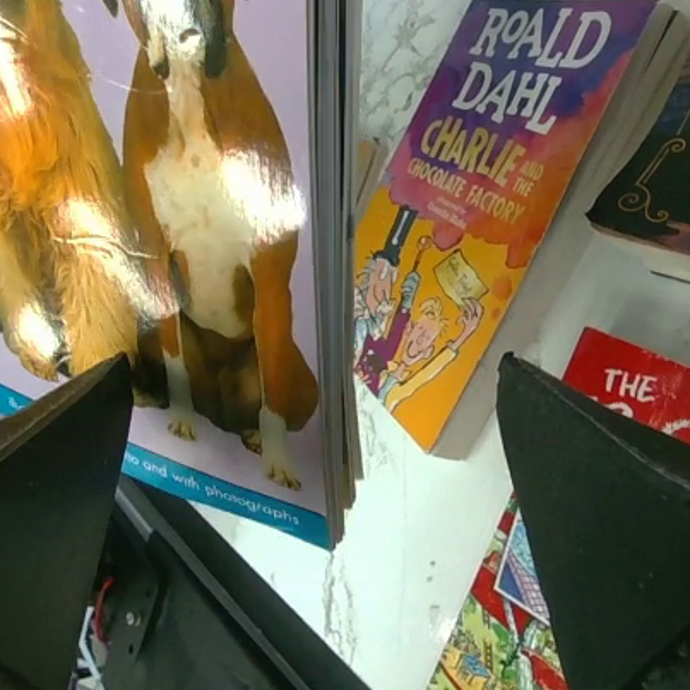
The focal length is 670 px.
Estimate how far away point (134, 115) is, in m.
0.116
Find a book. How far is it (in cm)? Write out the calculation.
Pixel: (540, 77)
Endpoints: (383, 407), (590, 1)
Size in pixels = sqrt((590 - 383)**2 + (407 - 1)**2) = 456 px
Physical size ~ 19.4 cm
Distance from the camera = focal length * physical size / size in pixels = 670 * 19.4 / 456 = 28.5 cm
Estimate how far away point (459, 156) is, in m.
0.317
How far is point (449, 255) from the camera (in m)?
0.302
